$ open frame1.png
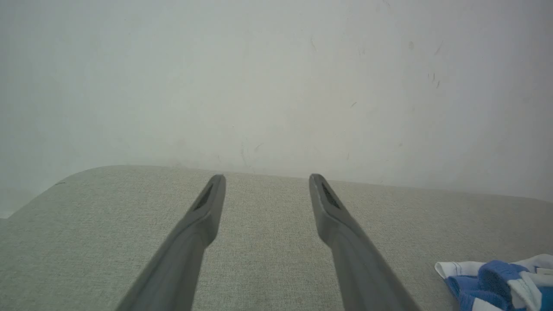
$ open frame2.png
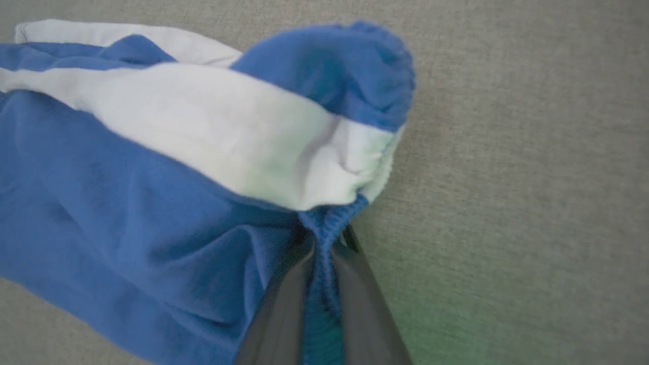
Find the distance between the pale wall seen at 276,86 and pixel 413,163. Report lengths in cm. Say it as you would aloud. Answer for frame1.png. Forty-two centimetres.
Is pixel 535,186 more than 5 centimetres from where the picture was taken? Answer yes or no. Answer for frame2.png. Yes.
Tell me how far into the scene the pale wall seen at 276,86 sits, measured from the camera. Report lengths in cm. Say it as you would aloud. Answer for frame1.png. Forty-four centimetres.
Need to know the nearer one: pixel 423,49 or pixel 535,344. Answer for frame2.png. Pixel 535,344.
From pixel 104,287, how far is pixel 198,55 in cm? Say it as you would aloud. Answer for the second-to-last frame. Thirty-eight centimetres.
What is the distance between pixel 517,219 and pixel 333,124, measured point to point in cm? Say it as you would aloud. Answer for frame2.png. Eight centimetres.
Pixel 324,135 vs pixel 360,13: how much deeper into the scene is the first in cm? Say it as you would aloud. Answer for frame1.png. Twelve centimetres.
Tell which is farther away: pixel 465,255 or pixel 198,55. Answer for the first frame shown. Pixel 198,55.
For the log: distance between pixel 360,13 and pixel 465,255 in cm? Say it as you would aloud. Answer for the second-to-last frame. Forty-two centimetres.
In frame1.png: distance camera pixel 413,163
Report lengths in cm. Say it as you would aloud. Fifty-six centimetres.
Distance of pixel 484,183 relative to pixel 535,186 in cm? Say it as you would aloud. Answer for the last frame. Two centimetres.
